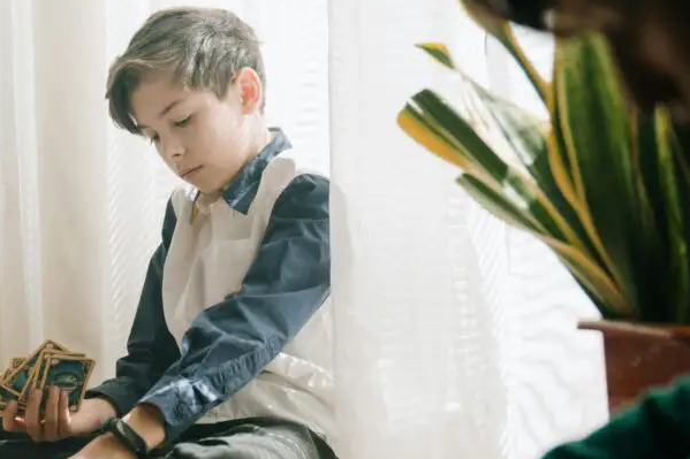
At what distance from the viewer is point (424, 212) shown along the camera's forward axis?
171cm

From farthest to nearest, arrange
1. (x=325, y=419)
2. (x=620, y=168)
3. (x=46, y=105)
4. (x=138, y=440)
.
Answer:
(x=46, y=105) > (x=325, y=419) > (x=138, y=440) > (x=620, y=168)

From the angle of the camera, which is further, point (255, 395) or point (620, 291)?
point (255, 395)

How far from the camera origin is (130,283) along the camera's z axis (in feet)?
6.84

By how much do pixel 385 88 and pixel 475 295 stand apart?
324mm

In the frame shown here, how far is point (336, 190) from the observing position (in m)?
1.71

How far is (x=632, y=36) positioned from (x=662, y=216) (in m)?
0.45

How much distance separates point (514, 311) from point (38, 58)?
3.27 feet

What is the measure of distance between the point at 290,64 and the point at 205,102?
0.32 m

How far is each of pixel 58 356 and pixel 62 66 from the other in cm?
64

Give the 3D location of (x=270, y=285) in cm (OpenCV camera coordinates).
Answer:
(-10, 8, 167)

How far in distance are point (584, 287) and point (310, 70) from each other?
3.53ft

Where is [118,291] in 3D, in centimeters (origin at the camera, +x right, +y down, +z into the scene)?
(-40, 11, 209)

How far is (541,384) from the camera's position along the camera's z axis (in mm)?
1653

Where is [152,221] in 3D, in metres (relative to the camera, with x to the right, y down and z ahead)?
(-0.34, -0.01, 2.09)

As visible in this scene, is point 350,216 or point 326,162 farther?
point 326,162

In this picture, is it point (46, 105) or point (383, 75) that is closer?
point (383, 75)

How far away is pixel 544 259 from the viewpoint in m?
1.68

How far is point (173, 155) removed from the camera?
174 cm

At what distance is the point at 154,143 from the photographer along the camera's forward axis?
1.83m

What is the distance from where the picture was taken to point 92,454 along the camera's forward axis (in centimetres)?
146

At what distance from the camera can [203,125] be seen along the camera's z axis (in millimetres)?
1736

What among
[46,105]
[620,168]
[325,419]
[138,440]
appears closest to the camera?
[620,168]
